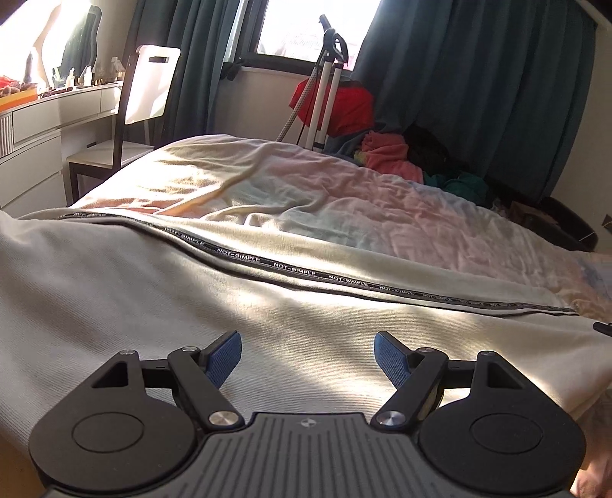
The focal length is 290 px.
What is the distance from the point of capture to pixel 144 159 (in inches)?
18.45

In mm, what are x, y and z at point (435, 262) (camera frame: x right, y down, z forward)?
(200, -8, 426)

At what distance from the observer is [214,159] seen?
1.581ft

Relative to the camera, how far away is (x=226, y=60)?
1361 mm

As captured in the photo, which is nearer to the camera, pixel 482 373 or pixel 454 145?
pixel 482 373

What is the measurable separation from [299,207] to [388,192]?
24.0 cm

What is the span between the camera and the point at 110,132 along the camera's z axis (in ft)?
4.576

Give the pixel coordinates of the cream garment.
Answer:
[160,306]

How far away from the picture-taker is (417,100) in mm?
1368

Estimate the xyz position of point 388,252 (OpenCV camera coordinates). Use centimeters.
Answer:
(11.7, -2.4, 41.5)

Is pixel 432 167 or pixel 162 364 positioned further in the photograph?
pixel 432 167

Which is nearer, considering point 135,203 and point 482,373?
point 482,373

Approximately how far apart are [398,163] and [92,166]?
1.474m

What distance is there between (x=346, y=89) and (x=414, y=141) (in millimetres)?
503

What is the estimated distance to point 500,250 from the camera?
53.6 cm

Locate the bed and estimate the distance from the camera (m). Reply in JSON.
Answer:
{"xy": [344, 199], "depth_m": 0.523}

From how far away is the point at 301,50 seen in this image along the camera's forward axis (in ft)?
4.566

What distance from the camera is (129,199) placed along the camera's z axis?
1.063 ft

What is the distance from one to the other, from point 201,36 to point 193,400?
1.895 metres
